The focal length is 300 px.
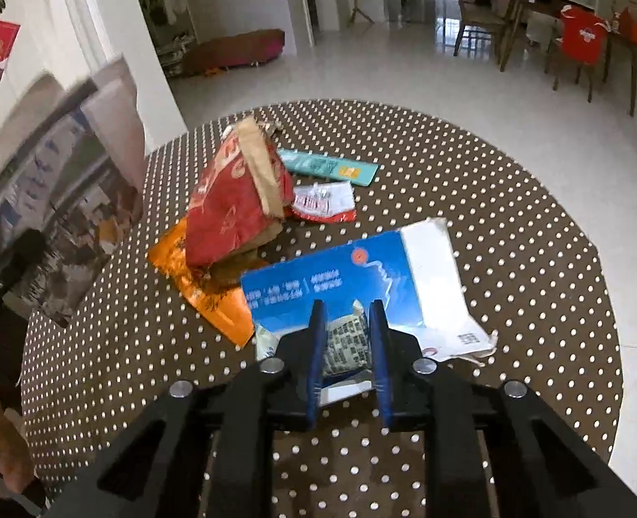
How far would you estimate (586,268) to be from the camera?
0.510 ft

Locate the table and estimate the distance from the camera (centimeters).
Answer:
(515,227), 18.5 centimeters

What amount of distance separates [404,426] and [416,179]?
0.20 m

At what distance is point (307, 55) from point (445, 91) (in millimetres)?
1526

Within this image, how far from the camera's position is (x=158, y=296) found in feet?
0.72

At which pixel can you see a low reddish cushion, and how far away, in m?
[233, 50], 2.357 m

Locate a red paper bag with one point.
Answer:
[233, 207]

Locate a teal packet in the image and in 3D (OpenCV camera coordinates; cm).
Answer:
[328,167], at (0.8, -7.9, 25.2)

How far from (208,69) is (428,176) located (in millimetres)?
3279

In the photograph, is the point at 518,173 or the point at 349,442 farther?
the point at 518,173

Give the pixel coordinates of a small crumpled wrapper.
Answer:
[345, 343]

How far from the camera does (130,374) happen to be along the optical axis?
188 mm

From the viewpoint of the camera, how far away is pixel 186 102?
2279 millimetres

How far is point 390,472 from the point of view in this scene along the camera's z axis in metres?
0.12

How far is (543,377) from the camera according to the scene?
126 millimetres

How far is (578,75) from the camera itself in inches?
62.11

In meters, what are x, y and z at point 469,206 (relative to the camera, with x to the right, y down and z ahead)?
(0.113, -0.038, 0.203)

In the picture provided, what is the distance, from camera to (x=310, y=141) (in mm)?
288

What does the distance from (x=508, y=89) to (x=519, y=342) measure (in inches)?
90.74

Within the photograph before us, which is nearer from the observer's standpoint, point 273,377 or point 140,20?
point 273,377

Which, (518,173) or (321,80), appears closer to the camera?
(518,173)

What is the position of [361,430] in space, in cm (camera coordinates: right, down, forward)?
(2.0, 8.9, 13.6)

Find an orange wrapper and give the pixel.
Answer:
[199, 285]
